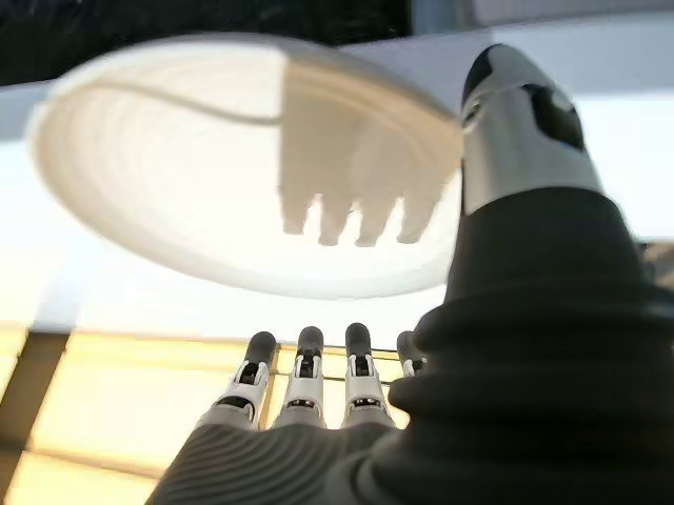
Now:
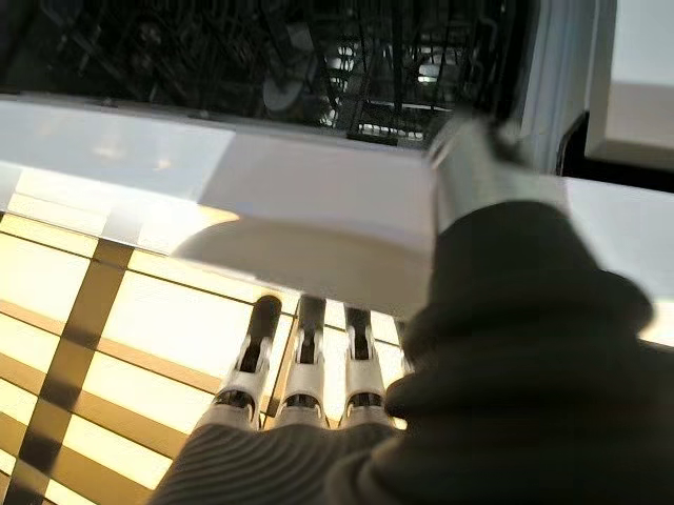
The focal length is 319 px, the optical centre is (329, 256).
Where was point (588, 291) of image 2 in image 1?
on the gripper
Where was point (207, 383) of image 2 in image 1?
hidden
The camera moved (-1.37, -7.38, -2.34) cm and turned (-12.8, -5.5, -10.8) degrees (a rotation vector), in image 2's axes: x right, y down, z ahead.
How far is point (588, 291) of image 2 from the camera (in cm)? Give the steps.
In image 1: it moves with the camera, so can't triangulate
Depth by eye ≈ 5.2 cm
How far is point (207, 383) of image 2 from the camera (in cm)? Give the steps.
In image 1: hidden, so can't triangulate
Depth by eye ≈ 75.6 cm
